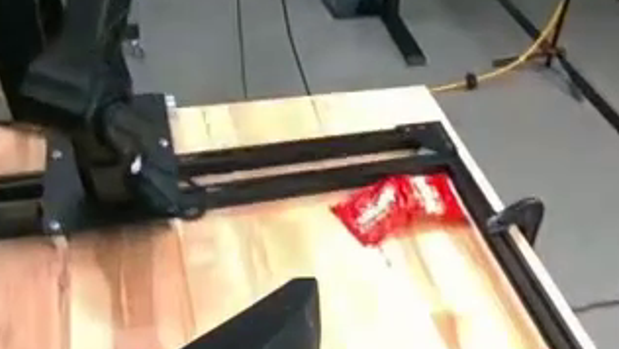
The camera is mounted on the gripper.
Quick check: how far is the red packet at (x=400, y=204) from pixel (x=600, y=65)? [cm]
Somewhere around 236.1 centimetres.
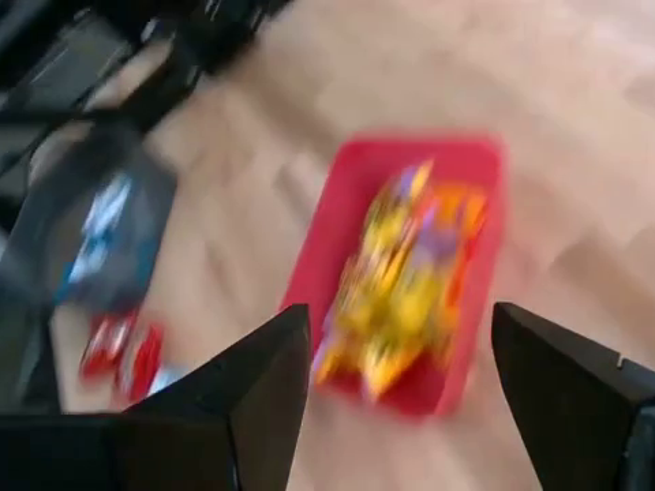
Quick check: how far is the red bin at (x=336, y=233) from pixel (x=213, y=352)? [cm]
Somewhere around 16.7 centimetres.
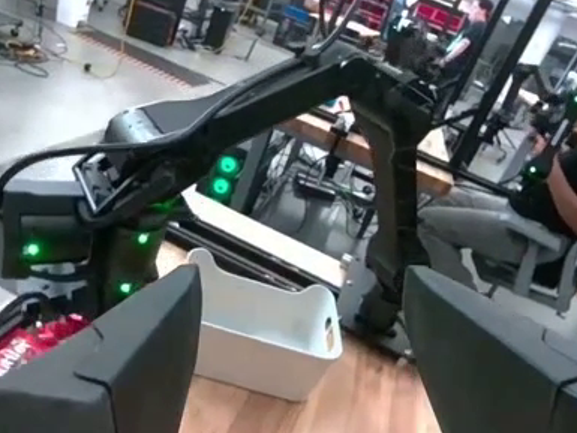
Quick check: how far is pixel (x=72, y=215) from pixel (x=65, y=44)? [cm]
Somewhere around 462.5 centimetres.
